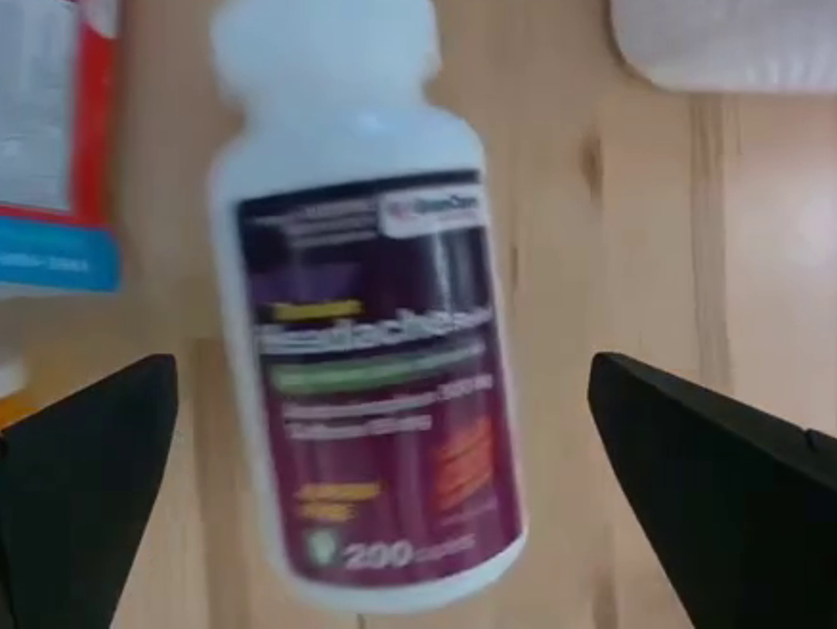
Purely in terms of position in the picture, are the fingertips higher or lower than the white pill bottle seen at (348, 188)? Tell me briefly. The fingertips are lower in the picture.
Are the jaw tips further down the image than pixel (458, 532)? No.
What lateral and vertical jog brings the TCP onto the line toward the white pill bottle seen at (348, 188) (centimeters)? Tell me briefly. I'd say 0.9 centimeters left and 3.2 centimeters up.
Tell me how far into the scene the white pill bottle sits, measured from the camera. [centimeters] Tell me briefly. Depth: 11.6 centimeters.
